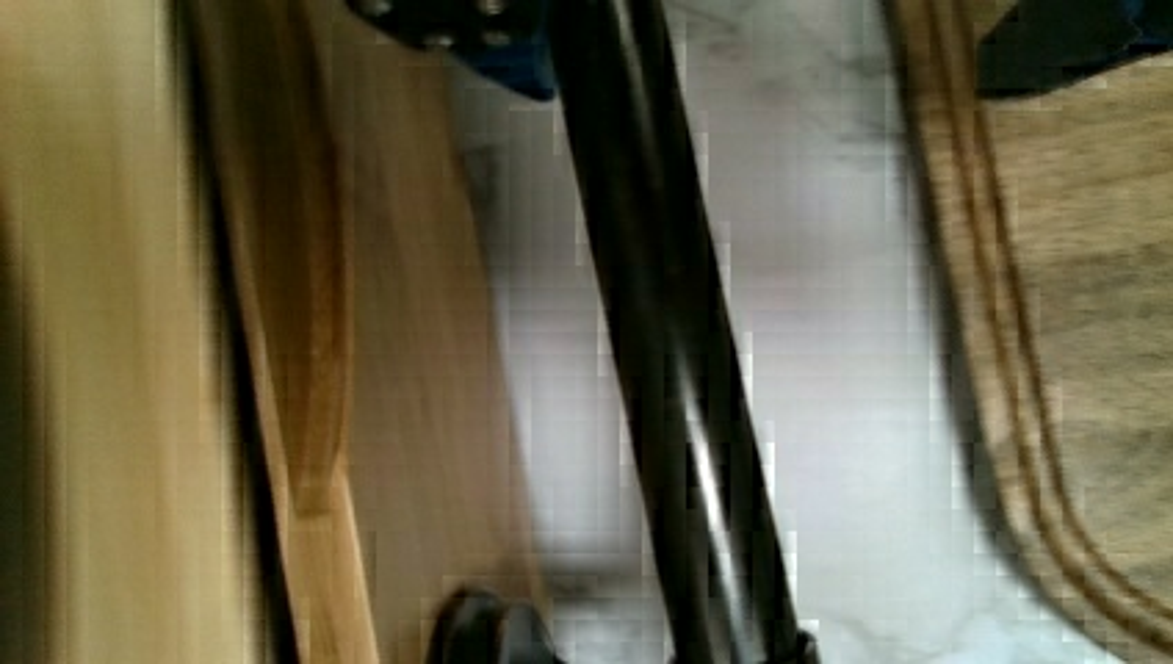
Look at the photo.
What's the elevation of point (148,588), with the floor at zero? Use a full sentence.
Relative to the floor, the height of point (148,588) is 13.1 cm.
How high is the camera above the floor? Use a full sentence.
The lens's height over the floor is 23.0 cm.
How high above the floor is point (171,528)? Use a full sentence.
Measured up from the floor, point (171,528) is at 13.1 cm.
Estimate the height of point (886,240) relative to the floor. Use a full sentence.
Measured up from the floor, point (886,240) is at 0.0 cm.
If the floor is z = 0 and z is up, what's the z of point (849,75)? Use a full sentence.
Measured up from the floor, point (849,75) is at 0.0 cm.
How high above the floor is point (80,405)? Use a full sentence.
Measured up from the floor, point (80,405) is at 13.1 cm.
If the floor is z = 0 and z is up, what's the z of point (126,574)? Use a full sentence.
Relative to the floor, the height of point (126,574) is 13.1 cm.
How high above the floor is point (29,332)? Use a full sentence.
Relative to the floor, the height of point (29,332) is 13.3 cm.
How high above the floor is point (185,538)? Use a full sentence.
Measured up from the floor, point (185,538) is at 13.1 cm.
